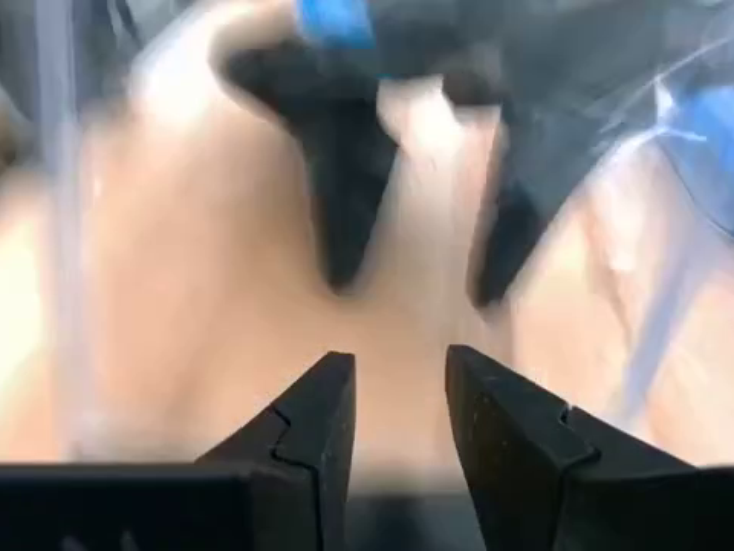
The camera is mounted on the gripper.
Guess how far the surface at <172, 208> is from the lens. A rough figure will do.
187 millimetres
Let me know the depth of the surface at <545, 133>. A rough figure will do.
149 millimetres
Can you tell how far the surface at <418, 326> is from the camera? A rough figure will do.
173 millimetres
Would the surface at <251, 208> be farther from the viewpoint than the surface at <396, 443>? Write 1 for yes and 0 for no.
1
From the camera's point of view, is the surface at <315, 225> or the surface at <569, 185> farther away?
the surface at <315, 225>
